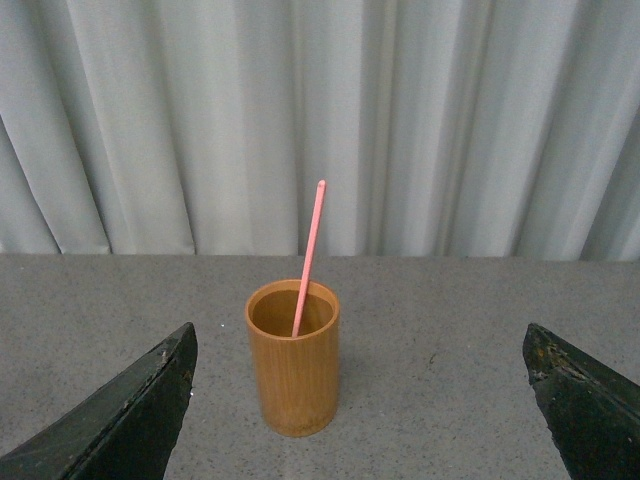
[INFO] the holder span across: 77 mm.
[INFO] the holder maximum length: 147 mm.
